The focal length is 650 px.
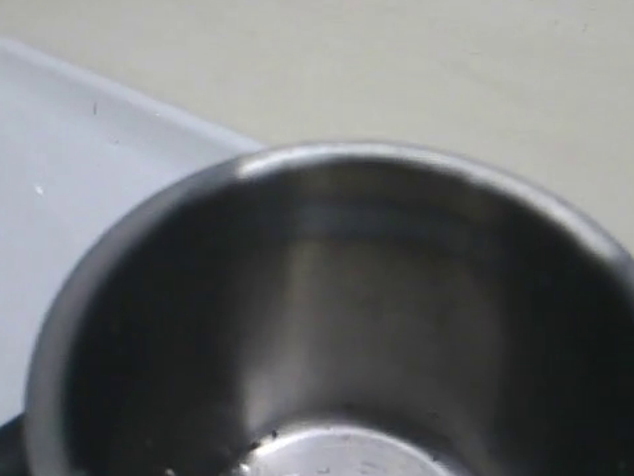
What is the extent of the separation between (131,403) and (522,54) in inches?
9.44

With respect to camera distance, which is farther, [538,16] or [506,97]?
[538,16]

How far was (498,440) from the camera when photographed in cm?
10.9

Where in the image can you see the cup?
[362,366]

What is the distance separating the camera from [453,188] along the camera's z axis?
9.4 centimetres

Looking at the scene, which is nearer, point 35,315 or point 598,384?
point 598,384

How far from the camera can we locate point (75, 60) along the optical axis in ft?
0.910

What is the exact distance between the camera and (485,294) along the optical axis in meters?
0.099

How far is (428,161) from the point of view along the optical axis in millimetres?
94

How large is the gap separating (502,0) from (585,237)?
264 mm

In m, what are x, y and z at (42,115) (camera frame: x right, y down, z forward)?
(-0.103, -0.046, 0.247)

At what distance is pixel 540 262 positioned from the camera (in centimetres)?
9.0

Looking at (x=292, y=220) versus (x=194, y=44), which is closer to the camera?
(x=292, y=220)

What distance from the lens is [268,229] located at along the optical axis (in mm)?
102

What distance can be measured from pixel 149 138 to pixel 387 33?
12.4 centimetres

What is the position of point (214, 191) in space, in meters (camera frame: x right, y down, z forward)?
(-0.015, -0.007, 0.093)

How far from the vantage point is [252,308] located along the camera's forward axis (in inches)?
4.32
